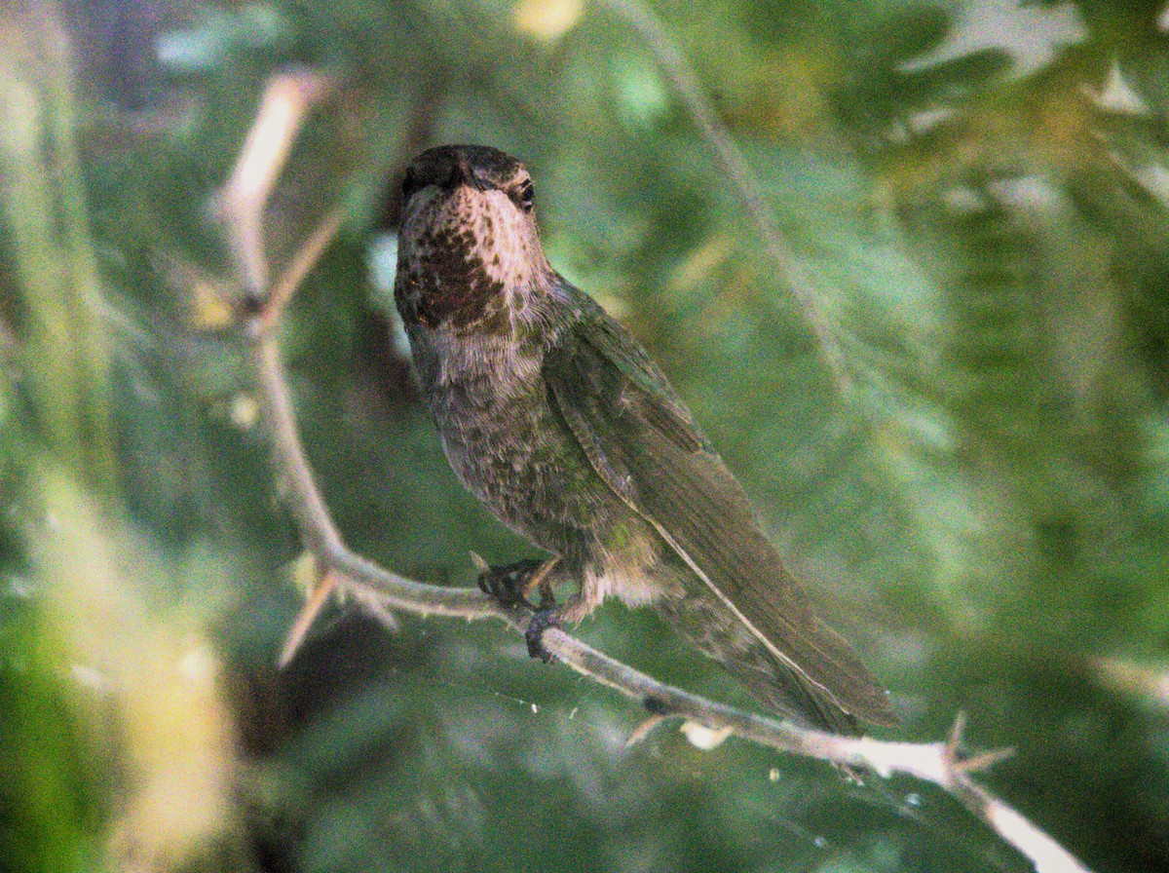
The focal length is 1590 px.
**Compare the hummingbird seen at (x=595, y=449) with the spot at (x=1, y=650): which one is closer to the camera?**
the hummingbird seen at (x=595, y=449)

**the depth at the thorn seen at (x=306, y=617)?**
~19.3 centimeters

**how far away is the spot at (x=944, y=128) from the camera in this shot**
~17.0 centimeters

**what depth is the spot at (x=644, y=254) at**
~17.9 centimeters

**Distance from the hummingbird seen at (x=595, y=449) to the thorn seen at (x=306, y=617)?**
~5.5 centimeters

